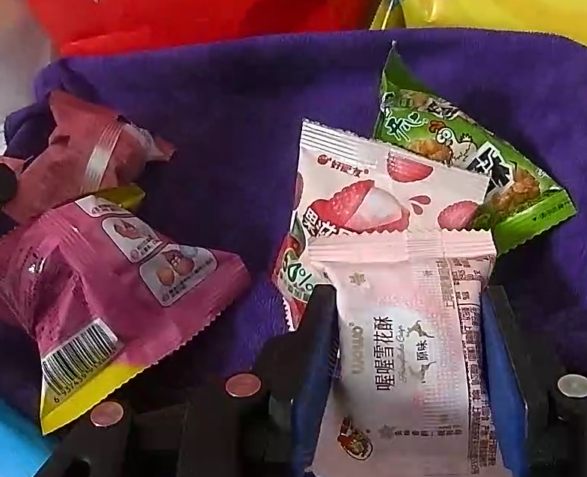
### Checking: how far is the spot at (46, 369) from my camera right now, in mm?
148 mm.

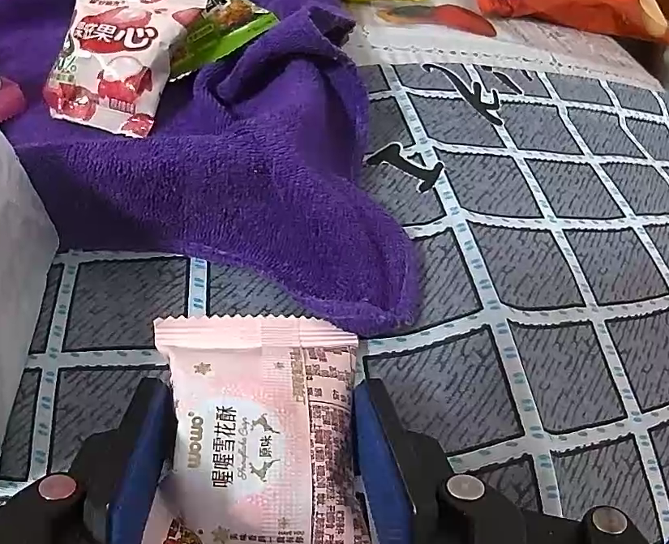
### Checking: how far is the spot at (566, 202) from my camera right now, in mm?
179 mm.

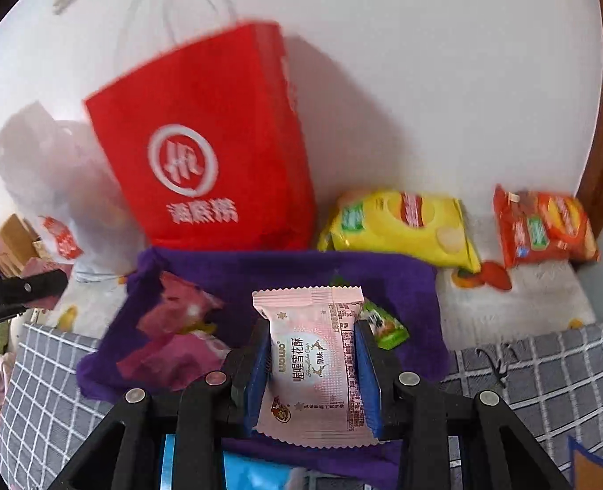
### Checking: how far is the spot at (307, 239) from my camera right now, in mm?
315 mm.

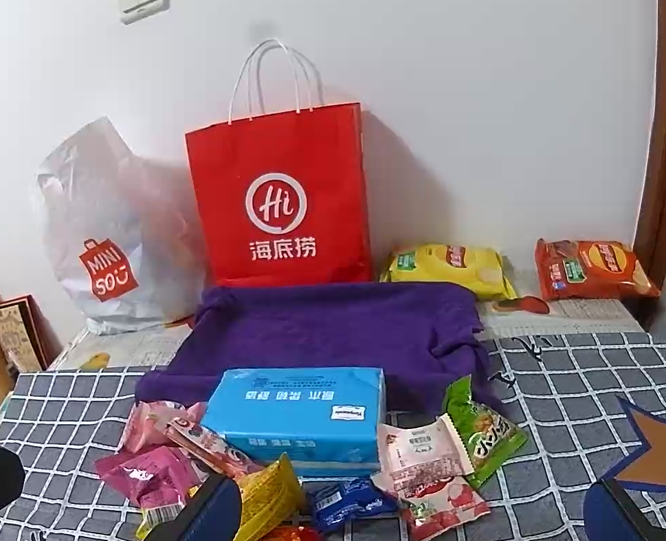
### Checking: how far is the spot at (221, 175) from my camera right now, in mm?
552 mm.

